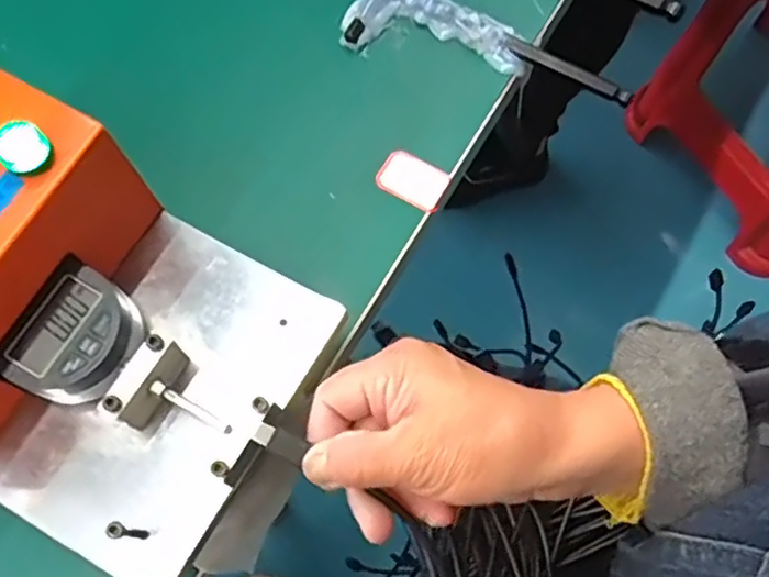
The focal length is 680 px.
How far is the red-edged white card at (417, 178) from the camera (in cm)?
35.9
